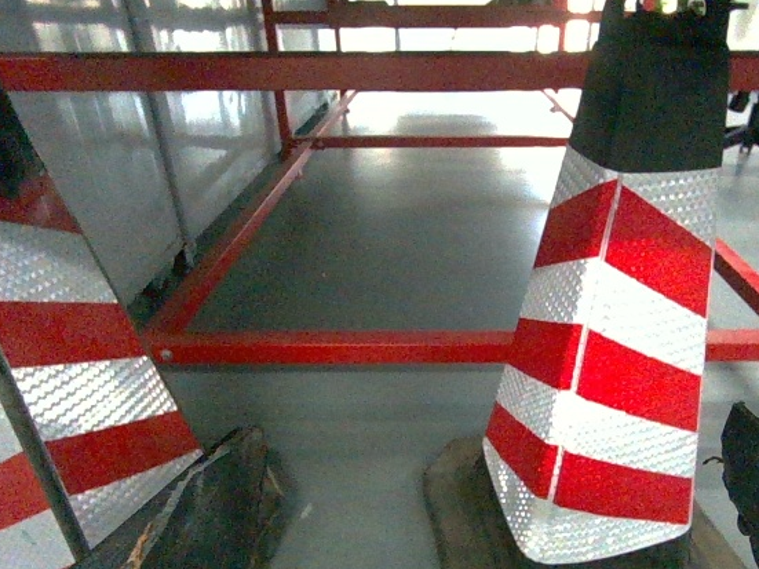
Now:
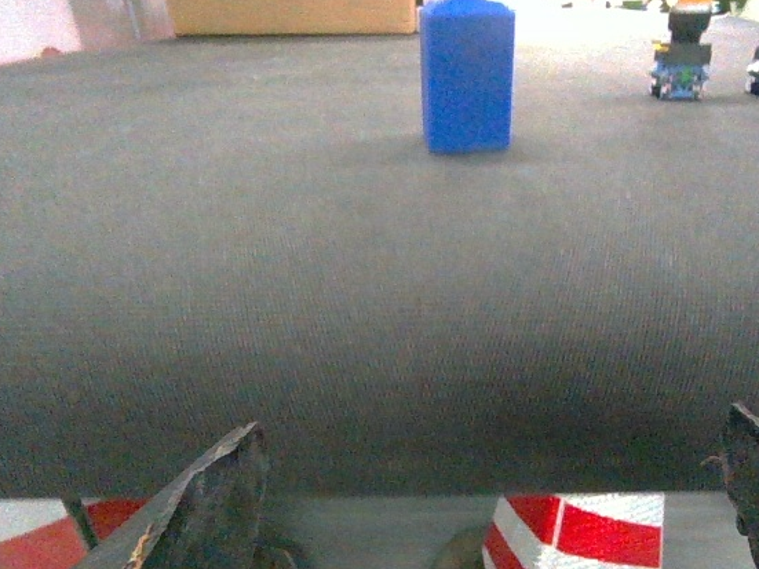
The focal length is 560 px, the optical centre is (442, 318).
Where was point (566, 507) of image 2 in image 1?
[589, 335]
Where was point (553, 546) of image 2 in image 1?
[571, 391]
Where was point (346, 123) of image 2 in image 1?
out of view
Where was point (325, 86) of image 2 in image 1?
out of view
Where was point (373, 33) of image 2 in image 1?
out of view
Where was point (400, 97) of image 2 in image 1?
out of view
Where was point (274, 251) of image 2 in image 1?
out of view
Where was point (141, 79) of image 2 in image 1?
out of view
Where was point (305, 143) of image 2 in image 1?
out of view
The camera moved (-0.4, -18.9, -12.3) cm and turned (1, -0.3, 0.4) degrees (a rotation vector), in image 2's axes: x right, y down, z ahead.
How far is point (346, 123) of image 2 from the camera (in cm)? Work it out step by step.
Same point in image 1: out of view, so can't triangulate
Depth by eye ~ 36.9 cm
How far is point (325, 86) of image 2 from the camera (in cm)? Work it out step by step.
Same point in image 1: out of view, so can't triangulate
Depth by eye ~ 50.7 cm
